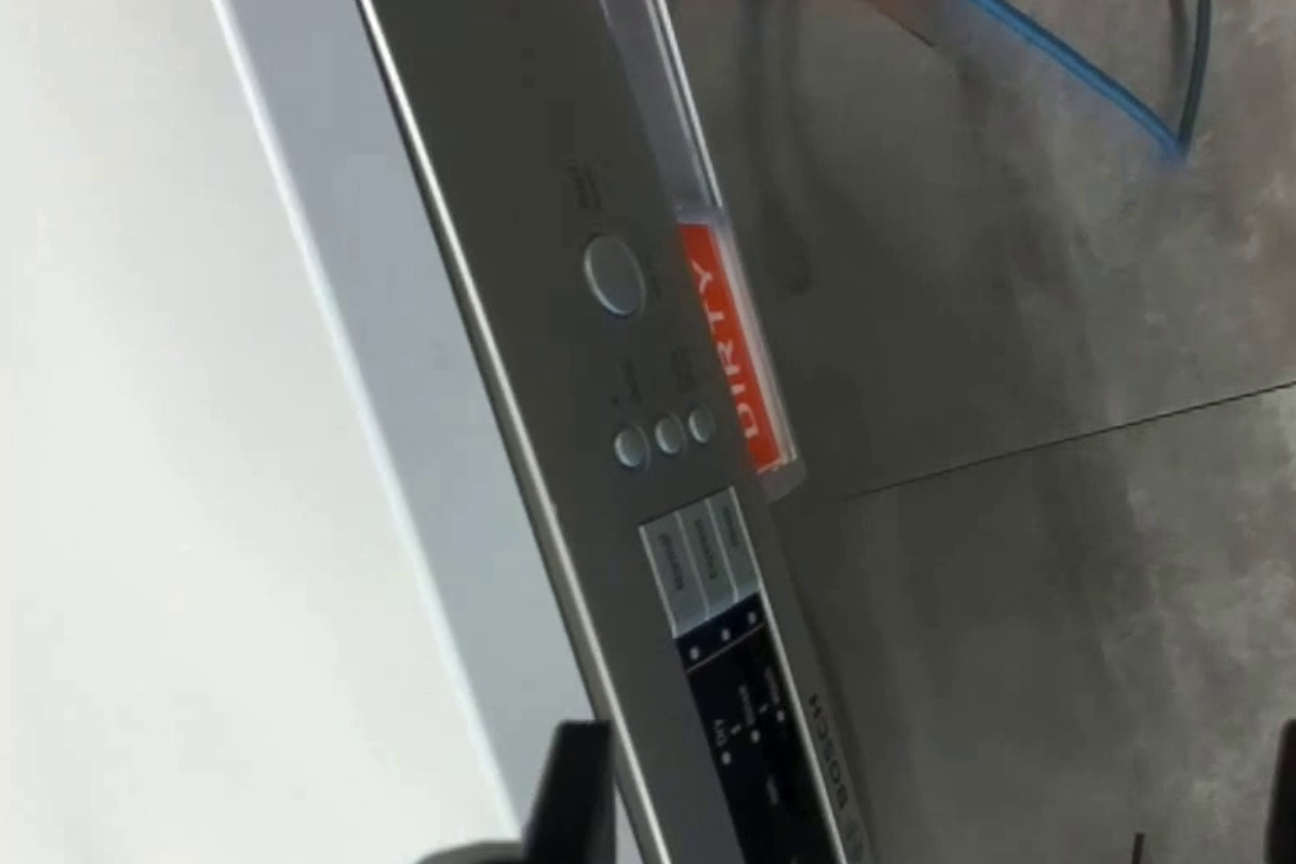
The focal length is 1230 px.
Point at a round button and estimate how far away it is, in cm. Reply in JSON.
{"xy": [612, 274], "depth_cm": 30.3}
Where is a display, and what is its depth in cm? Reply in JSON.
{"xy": [779, 784], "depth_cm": 33.2}
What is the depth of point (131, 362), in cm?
25.0
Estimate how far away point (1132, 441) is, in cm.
98.9
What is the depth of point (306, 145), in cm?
22.8
